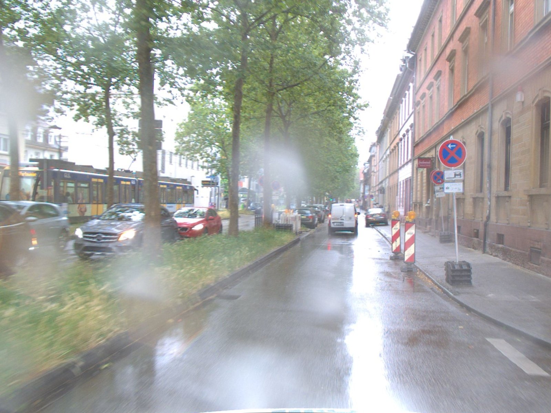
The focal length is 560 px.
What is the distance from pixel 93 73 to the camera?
77.5ft

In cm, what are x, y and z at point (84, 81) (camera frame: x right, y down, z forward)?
(-880, -550, 2586)

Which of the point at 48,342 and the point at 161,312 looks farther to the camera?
the point at 161,312

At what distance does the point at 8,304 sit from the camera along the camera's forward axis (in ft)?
21.9

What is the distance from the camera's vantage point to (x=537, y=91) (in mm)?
9019

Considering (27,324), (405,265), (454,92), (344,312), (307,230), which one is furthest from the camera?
(307,230)

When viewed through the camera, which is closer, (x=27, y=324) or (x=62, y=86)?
(x=27, y=324)

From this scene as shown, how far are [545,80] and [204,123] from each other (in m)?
45.0

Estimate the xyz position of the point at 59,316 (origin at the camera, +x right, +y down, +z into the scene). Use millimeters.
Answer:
(-2184, 1058, 5683)

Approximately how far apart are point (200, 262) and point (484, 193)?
10.8 m

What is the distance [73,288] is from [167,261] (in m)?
4.17

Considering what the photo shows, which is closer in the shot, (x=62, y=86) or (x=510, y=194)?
(x=510, y=194)

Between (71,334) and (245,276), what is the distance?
7.66 metres

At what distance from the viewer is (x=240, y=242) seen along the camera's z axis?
17.0 m

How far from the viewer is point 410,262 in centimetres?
1481

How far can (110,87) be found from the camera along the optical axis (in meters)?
28.1

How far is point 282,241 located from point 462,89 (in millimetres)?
9428

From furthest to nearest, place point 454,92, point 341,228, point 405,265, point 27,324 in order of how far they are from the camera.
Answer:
1. point 341,228
2. point 454,92
3. point 405,265
4. point 27,324

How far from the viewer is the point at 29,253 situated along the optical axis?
35.0 feet

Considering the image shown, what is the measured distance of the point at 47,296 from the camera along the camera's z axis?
287 inches

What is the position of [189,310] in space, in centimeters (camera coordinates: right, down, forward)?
(-132, 152, 855)

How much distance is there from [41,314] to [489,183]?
589 inches

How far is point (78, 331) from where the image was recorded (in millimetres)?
5562
